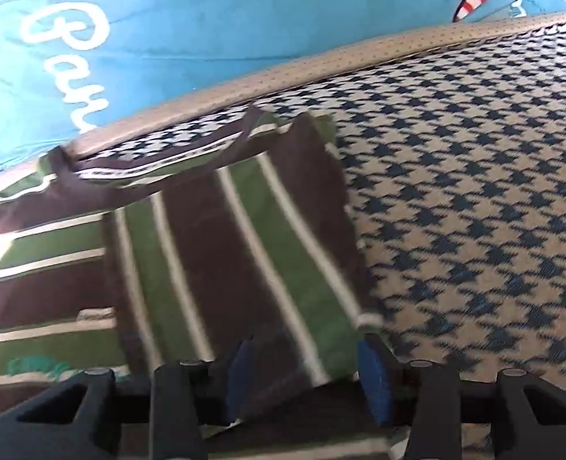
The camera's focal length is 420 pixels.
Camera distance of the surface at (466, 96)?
The distance from the camera to the surface at (466, 96) is 0.32 meters.
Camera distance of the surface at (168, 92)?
The distance from the camera to the surface at (168, 92) is 0.38 meters.
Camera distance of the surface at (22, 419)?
The distance from the camera to the surface at (22, 419) is 0.07 meters.
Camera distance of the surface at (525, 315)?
The distance from the camera to the surface at (525, 315) is 0.19 meters.
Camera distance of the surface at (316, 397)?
The distance from the camera to the surface at (316, 397) is 0.18 meters.
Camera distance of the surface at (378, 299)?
The distance from the camera to the surface at (378, 299) is 0.22 meters.
